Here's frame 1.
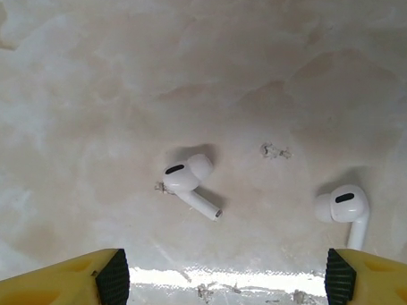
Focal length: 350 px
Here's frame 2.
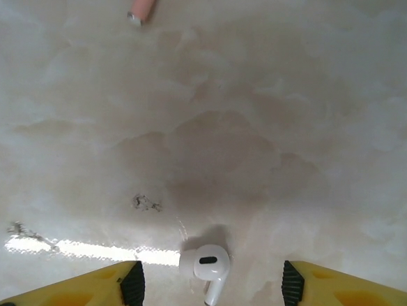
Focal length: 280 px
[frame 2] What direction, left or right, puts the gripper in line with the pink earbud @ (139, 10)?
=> left
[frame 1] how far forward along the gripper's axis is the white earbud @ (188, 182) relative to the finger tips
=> 61 millimetres
